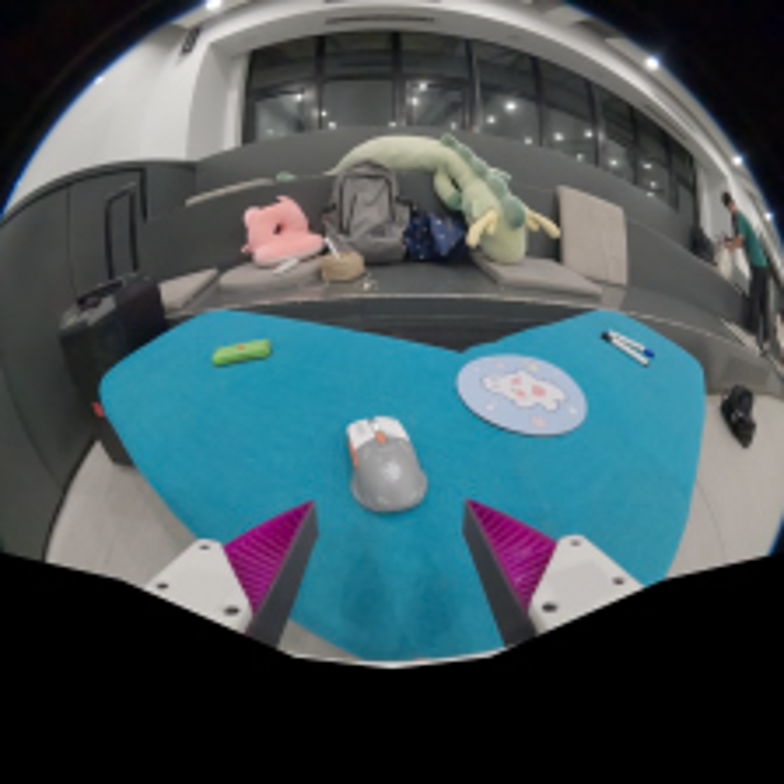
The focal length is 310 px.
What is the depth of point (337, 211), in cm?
100.6
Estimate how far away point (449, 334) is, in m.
0.869
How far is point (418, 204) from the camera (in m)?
1.141
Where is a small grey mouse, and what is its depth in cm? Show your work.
Pixel: (386, 470)
Edges: (353, 466), (416, 462)
Apparent size = sqrt((416 - 353)^2 + (466 - 462)^2) = 63 px
Actual size: about 5.9 cm
Depth = focal length * actual size / apparent size = 310 * 5.9 / 63 = 29.0 cm
